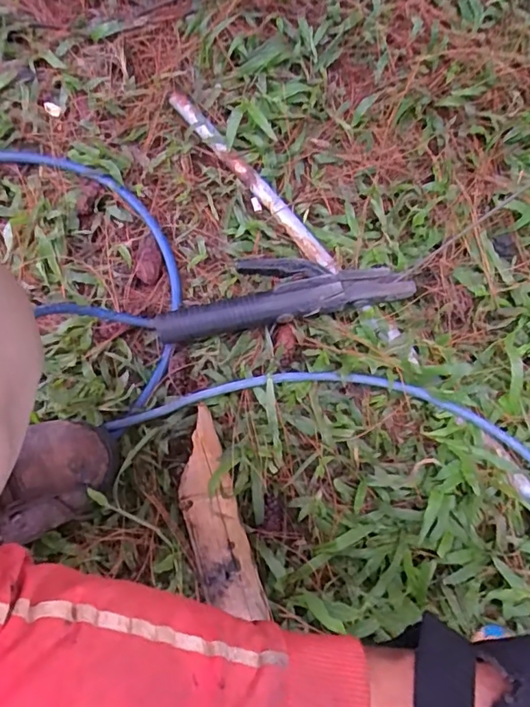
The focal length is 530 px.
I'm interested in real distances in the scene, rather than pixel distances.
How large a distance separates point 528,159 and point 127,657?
64.7 cm

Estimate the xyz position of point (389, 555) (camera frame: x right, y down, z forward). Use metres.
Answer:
(0.124, 0.202, 0.526)

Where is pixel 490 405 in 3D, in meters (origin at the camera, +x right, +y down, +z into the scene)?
(0.242, 0.056, 0.566)

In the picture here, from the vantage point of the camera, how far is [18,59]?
67.2 centimetres

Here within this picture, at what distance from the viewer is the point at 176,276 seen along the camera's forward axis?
0.620 meters

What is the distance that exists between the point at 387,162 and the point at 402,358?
0.800 ft

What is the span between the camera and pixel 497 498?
0.544 meters

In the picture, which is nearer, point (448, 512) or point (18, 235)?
point (448, 512)

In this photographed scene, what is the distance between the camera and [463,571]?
510 millimetres

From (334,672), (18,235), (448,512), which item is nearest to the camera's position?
(334,672)

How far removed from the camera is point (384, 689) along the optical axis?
0.875 feet

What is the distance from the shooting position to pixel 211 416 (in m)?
0.562

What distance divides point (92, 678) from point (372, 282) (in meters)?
0.452

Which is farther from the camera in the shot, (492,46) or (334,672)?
(492,46)

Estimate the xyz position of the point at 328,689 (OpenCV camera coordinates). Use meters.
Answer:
(0.031, 0.163, 0.255)

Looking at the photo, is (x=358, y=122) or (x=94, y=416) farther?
(x=358, y=122)

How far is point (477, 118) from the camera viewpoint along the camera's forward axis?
0.633 m

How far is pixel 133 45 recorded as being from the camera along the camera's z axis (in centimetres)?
66.5

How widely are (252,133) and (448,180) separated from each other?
23.9 centimetres

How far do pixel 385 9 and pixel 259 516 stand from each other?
2.121 ft

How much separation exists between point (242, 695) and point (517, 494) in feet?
1.289

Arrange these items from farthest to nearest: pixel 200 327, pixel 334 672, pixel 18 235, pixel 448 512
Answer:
1. pixel 18 235
2. pixel 200 327
3. pixel 448 512
4. pixel 334 672

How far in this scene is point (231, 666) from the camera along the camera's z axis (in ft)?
0.802
